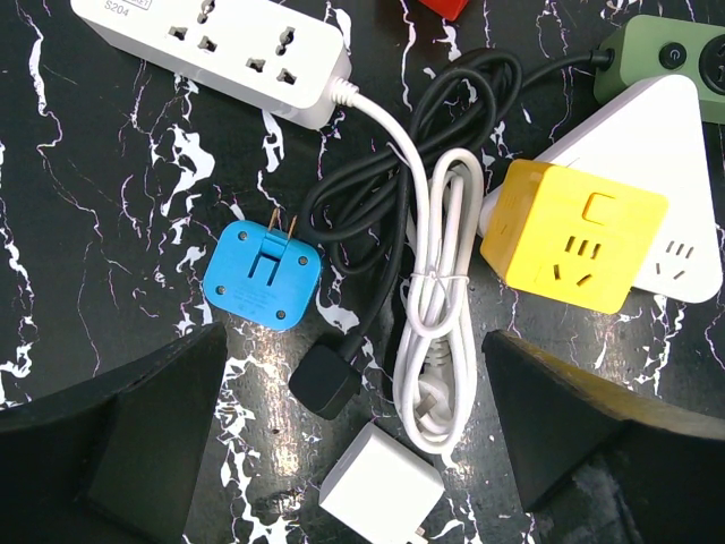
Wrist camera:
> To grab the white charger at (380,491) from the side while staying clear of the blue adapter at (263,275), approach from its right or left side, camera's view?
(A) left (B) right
B
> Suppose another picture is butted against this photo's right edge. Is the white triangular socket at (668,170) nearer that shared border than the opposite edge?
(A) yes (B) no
A
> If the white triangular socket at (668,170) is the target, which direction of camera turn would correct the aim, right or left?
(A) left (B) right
B
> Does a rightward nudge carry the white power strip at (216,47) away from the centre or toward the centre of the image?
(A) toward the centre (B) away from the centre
A
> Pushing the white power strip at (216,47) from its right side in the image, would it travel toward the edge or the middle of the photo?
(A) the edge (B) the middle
A
